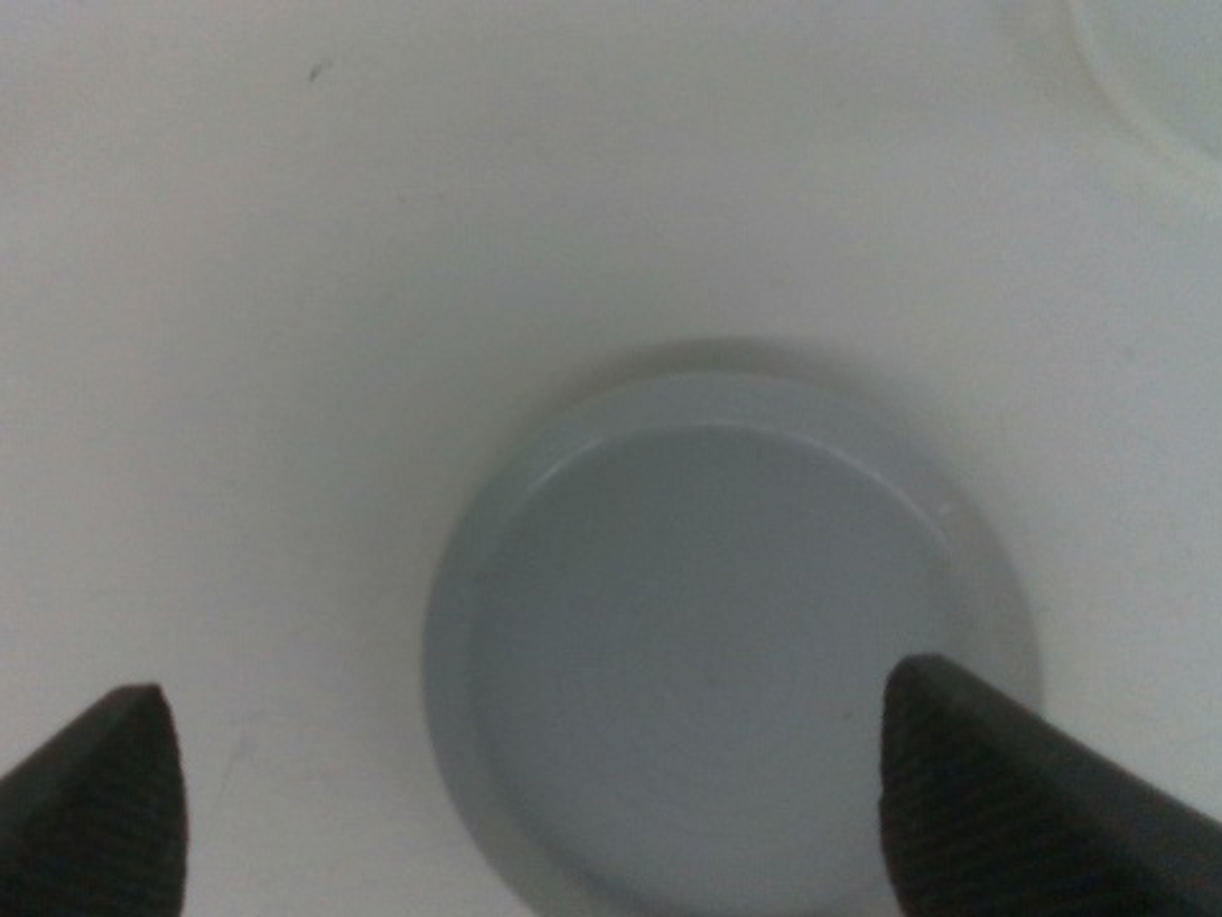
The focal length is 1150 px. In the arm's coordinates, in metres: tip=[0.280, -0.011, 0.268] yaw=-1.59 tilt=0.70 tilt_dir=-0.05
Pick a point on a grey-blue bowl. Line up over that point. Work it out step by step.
Grey-blue bowl: pixel (724, 635)
Going straight down, the gripper lands at: (512, 824)
Gap right in the picture: about 0.068 m
Gap up in the picture: about 0.054 m
Picture right, in the arm's axes = (cos(yaw), sin(yaw)) = (cos(-1.59), sin(-1.59)) = (-0.019, -1.000)
Picture up, in the arm's axes = (-sin(yaw), cos(yaw)) = (1.000, -0.019)
Move = gap right * picture right + gap up * picture up = 0.068 * (-0.019, -1.000) + 0.054 * (1.000, -0.019) = (0.053, -0.069) m
Target = tip + move = (0.280, -0.011) + (0.053, -0.069) = (0.333, -0.080) m
Distance to move = sqrt(0.053^2 + (-0.069)^2) = 0.087 m
Lined up already (within 0.02 m)? 0.087 >= 0.02, so no
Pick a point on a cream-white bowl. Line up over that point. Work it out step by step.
Cream-white bowl: pixel (1218, 92)
Going straight down, the gripper lands at: (512, 824)
Gap right in the picture: about 0.269 m
Gap up in the picture: about 0.250 m
Picture right, in the arm's axes = (cos(yaw), sin(yaw)) = (cos(-1.59), sin(-1.59)) = (-0.019, -1.000)
Picture up, in the arm's axes = (-sin(yaw), cos(yaw)) = (1.000, -0.019)
Move = gap right * picture right + gap up * picture up = 0.269 * (-0.019, -1.000) + 0.250 * (1.000, -0.019) = (0.245, -0.274) m
Target = tip + move = (0.280, -0.011) + (0.245, -0.274) = (0.525, -0.285) m
Distance to move = sqrt(0.245^2 + (-0.274)^2) = 0.368 m
Lined up already (within 0.02 m)? 0.368 >= 0.02, so no
